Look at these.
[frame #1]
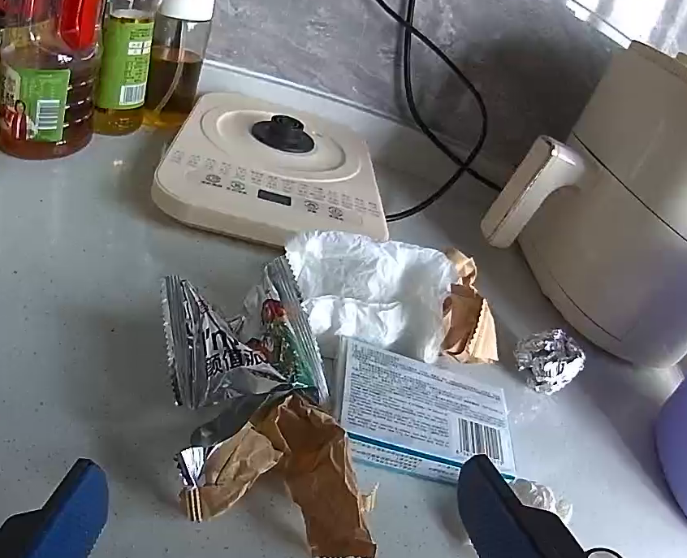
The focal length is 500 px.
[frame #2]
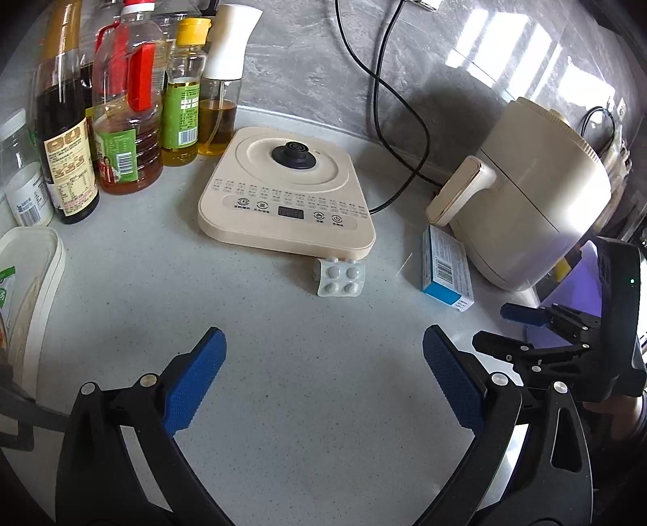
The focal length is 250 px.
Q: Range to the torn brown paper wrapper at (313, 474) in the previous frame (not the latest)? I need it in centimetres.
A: 19.6cm
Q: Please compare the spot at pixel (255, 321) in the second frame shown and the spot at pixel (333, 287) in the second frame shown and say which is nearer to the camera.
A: the spot at pixel (255, 321) in the second frame shown
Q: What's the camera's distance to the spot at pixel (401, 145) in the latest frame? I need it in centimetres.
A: 38.4cm
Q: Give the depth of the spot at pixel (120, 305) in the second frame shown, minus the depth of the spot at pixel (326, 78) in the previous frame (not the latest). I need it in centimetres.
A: -35.6cm
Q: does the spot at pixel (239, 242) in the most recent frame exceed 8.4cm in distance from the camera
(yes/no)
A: yes
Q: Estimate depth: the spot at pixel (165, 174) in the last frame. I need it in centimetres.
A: 24.6cm
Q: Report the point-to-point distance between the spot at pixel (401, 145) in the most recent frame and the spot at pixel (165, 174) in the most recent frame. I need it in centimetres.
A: 36.7cm
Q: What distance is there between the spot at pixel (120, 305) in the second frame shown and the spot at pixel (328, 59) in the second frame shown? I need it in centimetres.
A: 38.0cm
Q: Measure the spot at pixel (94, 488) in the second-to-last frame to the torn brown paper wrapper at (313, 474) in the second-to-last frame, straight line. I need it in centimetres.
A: 11.4cm
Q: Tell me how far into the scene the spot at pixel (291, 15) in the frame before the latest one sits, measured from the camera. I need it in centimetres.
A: 45.1cm
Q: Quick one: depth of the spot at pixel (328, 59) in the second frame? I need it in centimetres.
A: 27.0cm
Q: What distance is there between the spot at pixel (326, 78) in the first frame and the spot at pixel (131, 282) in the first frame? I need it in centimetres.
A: 32.6cm
